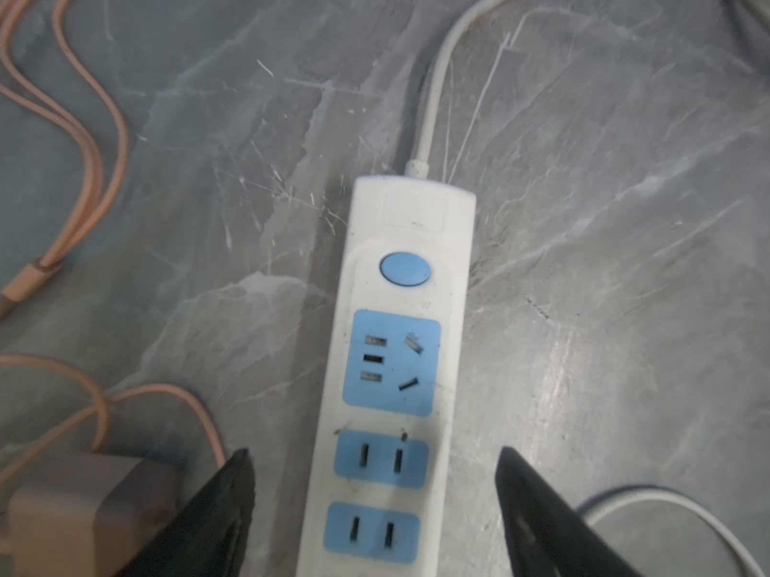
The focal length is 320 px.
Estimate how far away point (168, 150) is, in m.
0.164
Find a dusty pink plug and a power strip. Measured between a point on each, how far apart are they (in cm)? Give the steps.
Dusty pink plug: at (75, 504), depth ≈ 11.4 cm
Power strip: at (395, 395), depth ≈ 12.3 cm
Difference across the image ≈ 11.8 cm
Depth difference = 12.3 - 11.4 = 0.9 cm
Distance = sqrt(difference across the image^2 + depth difference^2) = sqrt(11.8^2 + 0.9^2) = 11.8 cm
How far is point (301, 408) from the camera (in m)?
0.150
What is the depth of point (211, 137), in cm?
16.4
